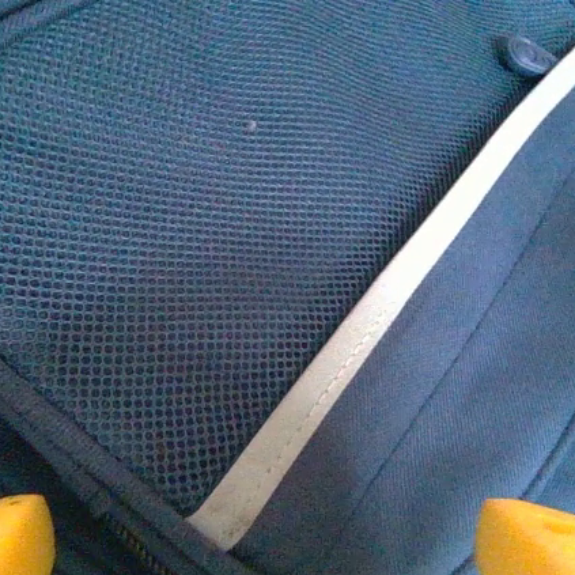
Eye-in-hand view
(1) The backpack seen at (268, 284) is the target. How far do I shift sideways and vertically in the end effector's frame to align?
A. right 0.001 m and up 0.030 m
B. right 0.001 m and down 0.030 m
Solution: A
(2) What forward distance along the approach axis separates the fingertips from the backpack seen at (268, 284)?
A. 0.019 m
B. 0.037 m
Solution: B
